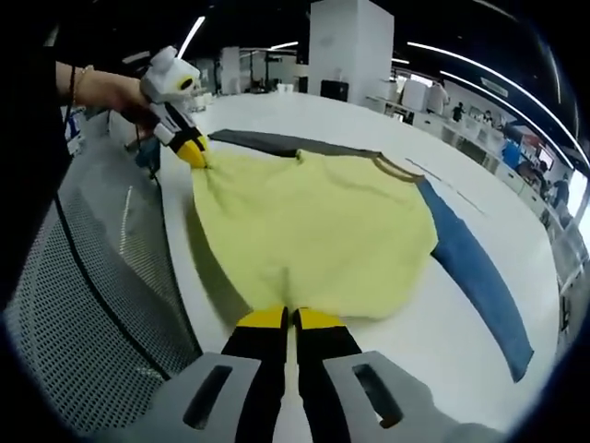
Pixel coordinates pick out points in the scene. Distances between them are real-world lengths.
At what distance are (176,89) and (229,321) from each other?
30.6cm

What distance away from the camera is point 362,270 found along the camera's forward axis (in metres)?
0.191

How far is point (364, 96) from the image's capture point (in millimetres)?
2361

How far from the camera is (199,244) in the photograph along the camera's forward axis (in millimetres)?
226

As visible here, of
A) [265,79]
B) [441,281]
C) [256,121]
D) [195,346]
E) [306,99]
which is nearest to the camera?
[195,346]

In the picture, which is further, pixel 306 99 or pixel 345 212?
pixel 306 99

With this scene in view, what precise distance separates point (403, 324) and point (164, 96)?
40.8cm

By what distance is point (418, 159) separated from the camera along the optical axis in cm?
46.7

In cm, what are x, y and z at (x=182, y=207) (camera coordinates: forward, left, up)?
(27.7, 17.4, 2.4)

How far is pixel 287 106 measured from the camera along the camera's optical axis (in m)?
0.864

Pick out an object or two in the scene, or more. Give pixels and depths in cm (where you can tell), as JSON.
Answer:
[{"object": "shirt", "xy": [313, 226], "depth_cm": 23.9}, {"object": "white pillar", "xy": [343, 46]}, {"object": "blue sleeve", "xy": [475, 277]}]

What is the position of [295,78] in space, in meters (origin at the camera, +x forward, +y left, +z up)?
(3.120, -0.090, 2.848)

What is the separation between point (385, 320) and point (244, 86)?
253.45 inches

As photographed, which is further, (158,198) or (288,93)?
(288,93)

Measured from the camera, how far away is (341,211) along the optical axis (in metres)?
0.260

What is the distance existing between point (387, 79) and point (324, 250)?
3.589 m

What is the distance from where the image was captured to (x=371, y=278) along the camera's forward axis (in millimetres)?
184

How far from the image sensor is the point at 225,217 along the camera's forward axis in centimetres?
23.0
